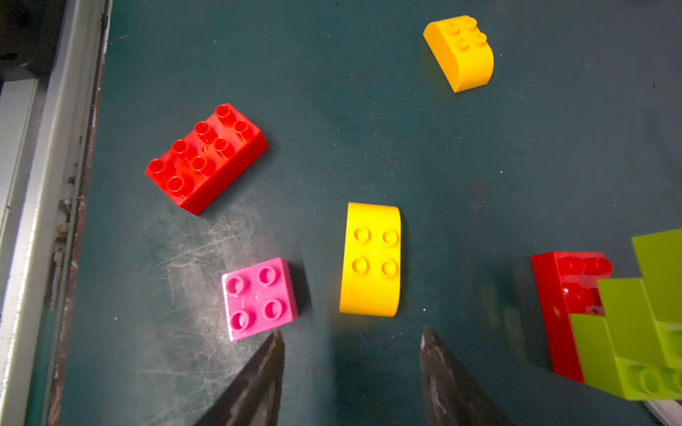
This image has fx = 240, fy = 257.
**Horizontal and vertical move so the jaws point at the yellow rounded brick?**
1.3 cm right, 0.5 cm up

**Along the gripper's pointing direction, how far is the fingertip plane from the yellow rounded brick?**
4.6 cm

